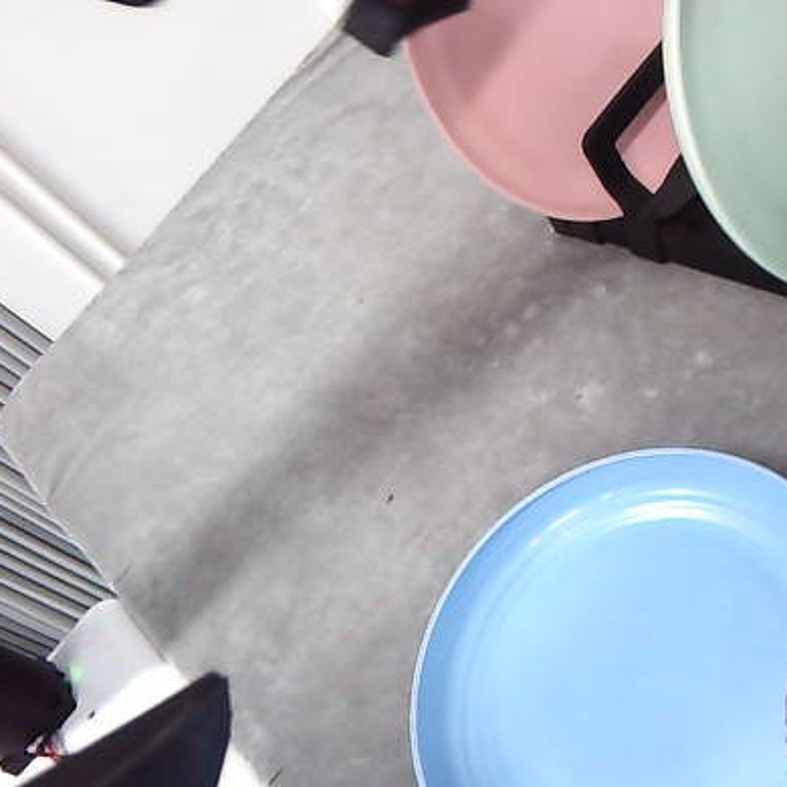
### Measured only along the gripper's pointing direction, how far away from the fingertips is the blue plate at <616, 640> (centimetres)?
23.2 cm

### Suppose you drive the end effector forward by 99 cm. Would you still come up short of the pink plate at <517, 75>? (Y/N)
N

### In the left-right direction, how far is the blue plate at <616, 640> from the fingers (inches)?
Right: 1.8 in

